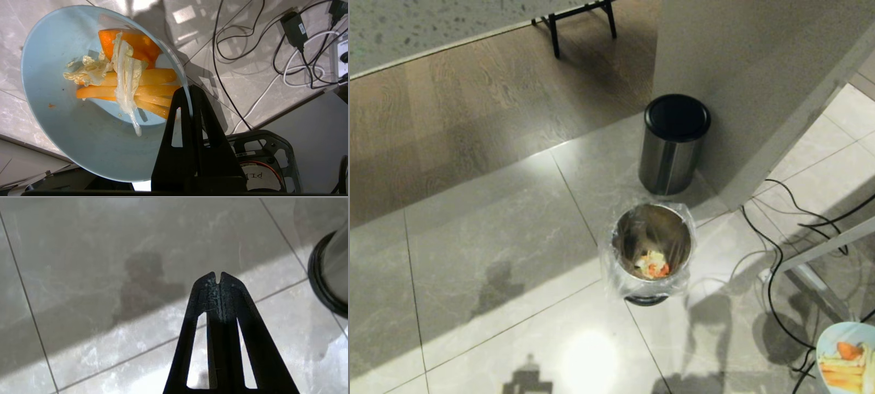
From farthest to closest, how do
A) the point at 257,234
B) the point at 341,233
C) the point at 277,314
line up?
1. the point at 257,234
2. the point at 277,314
3. the point at 341,233

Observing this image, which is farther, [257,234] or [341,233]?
[257,234]

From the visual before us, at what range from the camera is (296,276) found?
0.780m

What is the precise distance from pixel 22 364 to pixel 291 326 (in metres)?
0.581

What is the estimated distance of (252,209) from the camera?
852mm

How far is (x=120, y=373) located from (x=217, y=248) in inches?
14.41

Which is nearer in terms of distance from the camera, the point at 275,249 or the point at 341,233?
the point at 341,233

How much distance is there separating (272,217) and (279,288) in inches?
7.62

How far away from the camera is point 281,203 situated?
85.6 centimetres

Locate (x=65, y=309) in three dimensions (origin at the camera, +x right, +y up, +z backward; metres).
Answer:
(-0.240, -0.030, -0.761)

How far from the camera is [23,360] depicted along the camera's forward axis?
28.32 inches

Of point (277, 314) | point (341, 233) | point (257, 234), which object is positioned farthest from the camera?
point (257, 234)

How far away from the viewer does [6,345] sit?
0.733 m

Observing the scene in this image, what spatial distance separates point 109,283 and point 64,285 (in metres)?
0.102

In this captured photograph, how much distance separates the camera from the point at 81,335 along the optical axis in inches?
29.04

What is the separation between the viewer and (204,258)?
805mm

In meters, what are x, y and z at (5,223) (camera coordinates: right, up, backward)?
(-0.411, 0.176, -0.846)

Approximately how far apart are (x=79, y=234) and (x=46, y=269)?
0.115m

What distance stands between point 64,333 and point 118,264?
0.646 feet

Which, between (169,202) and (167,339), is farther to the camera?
(169,202)

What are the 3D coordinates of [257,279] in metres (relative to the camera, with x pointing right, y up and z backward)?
(0.194, 0.037, -0.780)

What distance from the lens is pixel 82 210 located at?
0.861 meters

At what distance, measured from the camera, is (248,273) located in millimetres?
782
